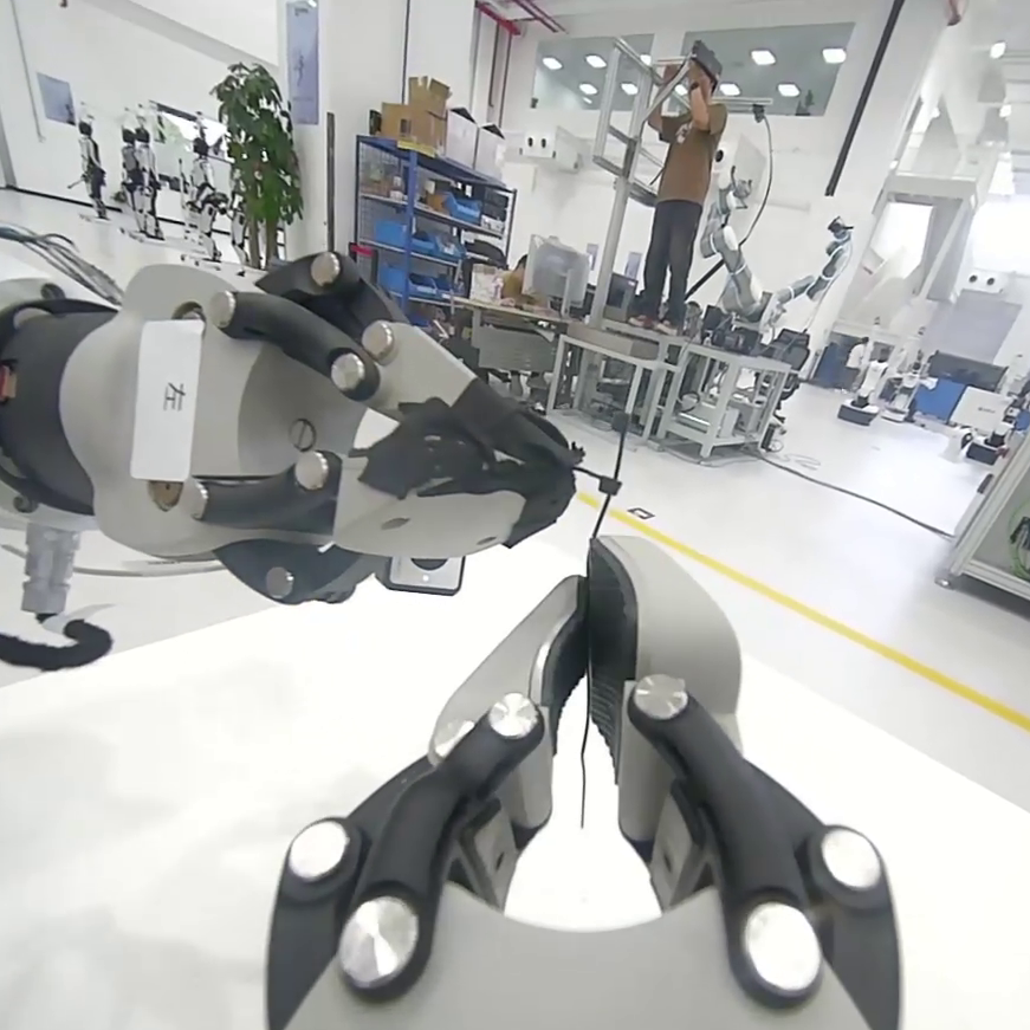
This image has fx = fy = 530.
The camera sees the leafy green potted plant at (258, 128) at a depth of 4.4 m.
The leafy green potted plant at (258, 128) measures 0.5 m across.
